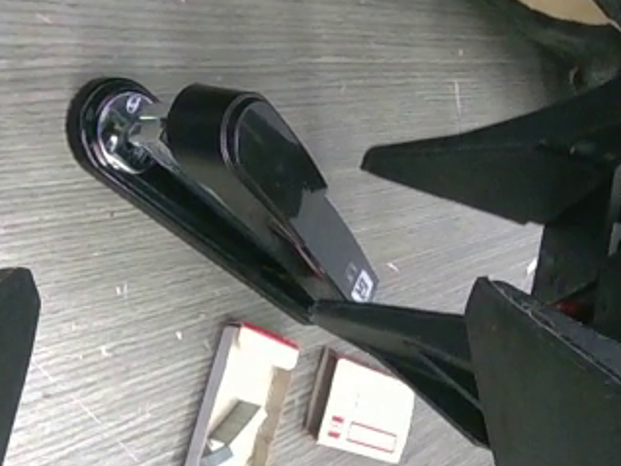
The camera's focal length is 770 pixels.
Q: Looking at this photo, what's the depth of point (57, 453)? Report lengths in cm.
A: Looks like 26 centimeters.
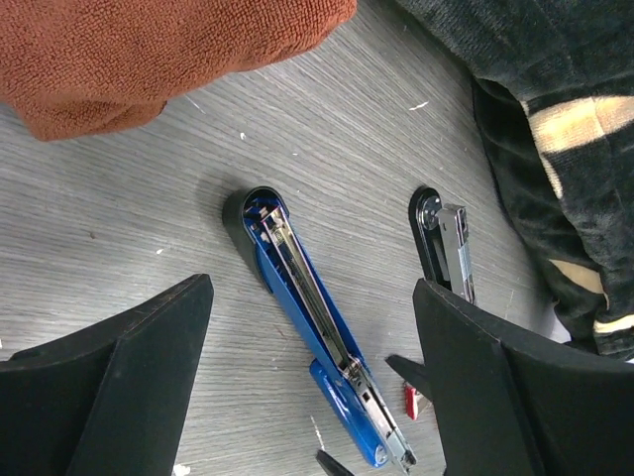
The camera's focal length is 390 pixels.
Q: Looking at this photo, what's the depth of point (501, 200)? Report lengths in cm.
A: Looks like 43 centimeters.
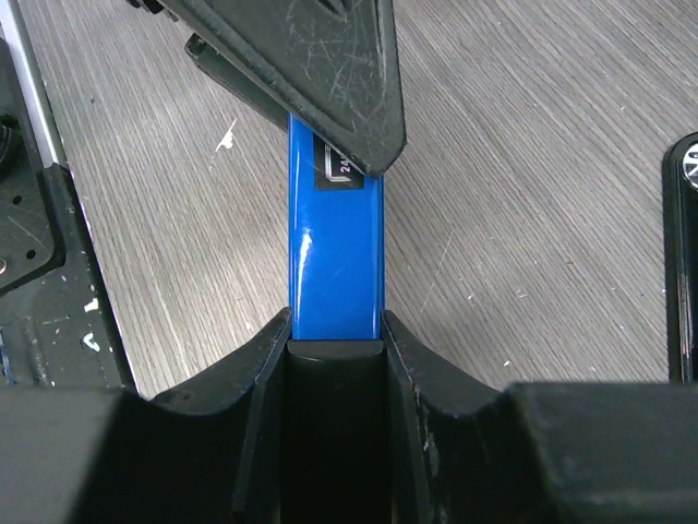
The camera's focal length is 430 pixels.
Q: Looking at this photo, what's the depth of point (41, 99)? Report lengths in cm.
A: Looks like 29 centimeters.
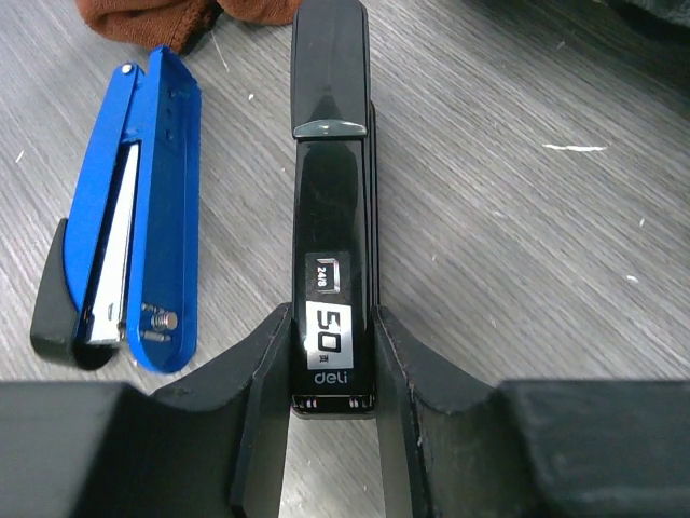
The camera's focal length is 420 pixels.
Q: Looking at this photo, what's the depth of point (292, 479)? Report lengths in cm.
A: Looks like 17 centimeters.
